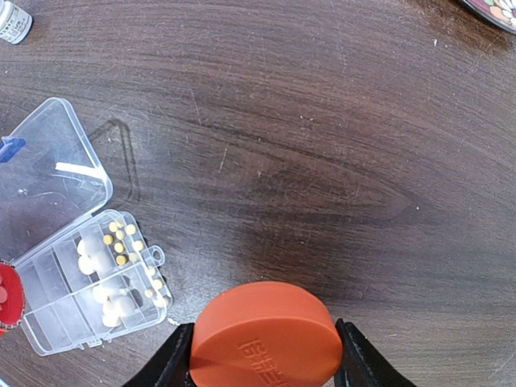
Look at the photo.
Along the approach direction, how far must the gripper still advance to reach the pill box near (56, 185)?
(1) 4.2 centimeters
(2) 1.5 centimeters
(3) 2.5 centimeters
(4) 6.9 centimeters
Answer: 4
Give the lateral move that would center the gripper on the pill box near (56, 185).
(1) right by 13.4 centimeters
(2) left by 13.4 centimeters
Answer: 2
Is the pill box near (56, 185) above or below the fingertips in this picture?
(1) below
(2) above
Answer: 2
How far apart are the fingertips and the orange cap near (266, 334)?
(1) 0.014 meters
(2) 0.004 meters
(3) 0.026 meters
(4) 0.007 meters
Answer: 3
